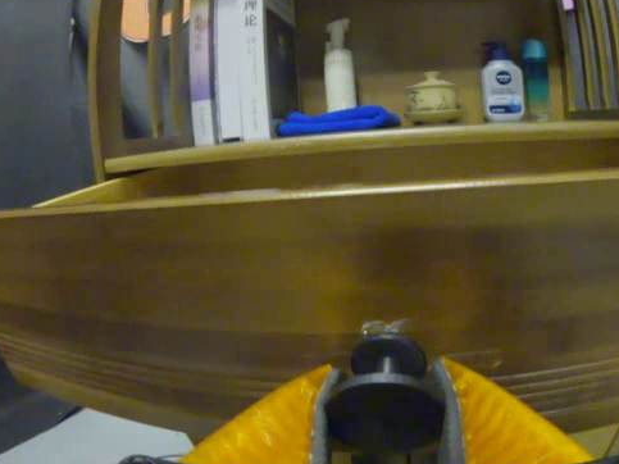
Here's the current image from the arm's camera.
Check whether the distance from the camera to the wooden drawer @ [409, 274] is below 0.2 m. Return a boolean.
True
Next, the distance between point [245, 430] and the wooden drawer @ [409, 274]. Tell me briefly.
0.077 m or so.
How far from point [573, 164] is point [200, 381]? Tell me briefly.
Somewhere around 0.318 m.
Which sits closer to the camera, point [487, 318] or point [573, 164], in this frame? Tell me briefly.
Point [487, 318], by the look of it.
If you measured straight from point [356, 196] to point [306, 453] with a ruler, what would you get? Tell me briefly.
Straight line: 0.087 m.
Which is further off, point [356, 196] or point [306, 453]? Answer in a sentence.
I think point [356, 196].
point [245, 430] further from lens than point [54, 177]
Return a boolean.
False
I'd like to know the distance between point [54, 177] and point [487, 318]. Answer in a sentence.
I get 1.287 m.
